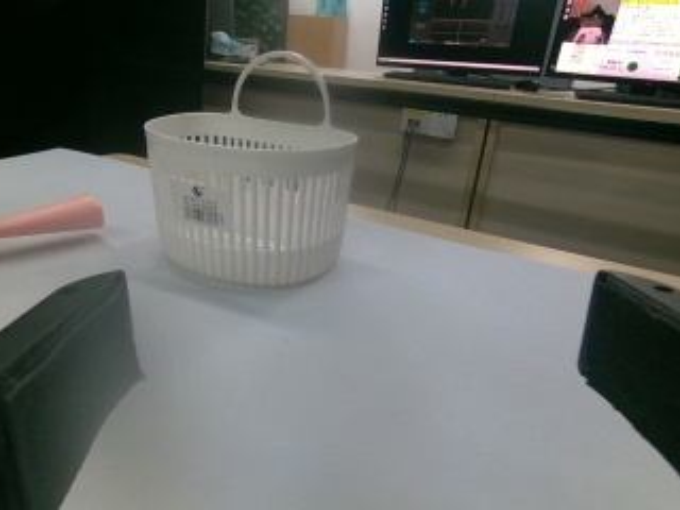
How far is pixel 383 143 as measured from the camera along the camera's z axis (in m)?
1.530

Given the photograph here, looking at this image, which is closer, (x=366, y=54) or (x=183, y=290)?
(x=183, y=290)

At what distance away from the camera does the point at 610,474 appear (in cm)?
20.7

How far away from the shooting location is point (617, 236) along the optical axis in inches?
55.65

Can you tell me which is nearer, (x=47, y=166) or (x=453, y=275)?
(x=453, y=275)

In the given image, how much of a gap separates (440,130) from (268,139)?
1150 mm

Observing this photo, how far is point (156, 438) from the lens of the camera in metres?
0.200

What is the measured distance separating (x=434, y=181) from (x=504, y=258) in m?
1.153

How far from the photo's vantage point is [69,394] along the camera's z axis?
0.063 meters

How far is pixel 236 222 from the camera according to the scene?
302 mm

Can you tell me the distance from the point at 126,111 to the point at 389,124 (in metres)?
0.799

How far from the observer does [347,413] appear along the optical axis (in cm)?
22.6

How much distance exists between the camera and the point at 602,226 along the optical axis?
4.647 ft

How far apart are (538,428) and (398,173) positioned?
137.1 cm

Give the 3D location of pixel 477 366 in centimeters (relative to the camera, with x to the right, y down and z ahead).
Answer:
(7.8, 6.4, 27.0)

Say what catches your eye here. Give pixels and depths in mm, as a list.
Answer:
- basket (251,196): 294 mm

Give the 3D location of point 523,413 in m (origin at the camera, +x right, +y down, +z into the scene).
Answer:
(0.092, 0.080, 0.237)

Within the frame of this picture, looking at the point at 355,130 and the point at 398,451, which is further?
the point at 355,130
